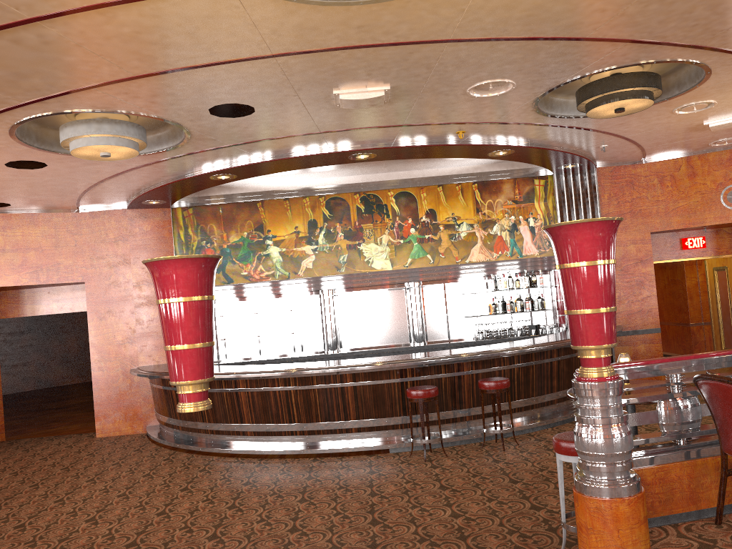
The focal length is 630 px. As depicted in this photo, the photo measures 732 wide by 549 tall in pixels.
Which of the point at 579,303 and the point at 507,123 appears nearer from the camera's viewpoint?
the point at 579,303

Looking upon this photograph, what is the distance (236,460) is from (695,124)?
7.02 meters

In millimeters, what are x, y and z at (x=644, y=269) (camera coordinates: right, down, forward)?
(4420, -213, 10062)

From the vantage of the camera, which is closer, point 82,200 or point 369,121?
point 369,121

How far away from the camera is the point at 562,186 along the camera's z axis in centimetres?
1025

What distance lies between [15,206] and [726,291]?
1160 cm

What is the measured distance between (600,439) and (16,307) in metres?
10.1

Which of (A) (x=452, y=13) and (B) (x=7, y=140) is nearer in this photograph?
(A) (x=452, y=13)

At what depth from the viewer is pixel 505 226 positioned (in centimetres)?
1036

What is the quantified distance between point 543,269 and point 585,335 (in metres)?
7.54

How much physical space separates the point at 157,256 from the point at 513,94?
6418 mm

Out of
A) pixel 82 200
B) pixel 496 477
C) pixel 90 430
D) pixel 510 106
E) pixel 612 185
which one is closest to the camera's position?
pixel 496 477

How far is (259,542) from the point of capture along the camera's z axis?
4.76 meters

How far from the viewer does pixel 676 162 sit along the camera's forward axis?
990cm

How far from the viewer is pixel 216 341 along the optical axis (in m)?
10.5

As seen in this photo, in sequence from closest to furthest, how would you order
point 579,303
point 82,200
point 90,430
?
point 579,303, point 82,200, point 90,430

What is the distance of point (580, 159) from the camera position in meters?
9.24

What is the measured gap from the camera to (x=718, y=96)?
6.83m

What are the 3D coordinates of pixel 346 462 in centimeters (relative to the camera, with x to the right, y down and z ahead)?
(-22, 197, 698)

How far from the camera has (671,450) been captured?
3.46 meters

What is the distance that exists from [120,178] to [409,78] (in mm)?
4489

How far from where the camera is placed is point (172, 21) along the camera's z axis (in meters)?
4.01

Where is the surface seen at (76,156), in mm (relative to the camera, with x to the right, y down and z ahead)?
(-2894, -1265, 6343)
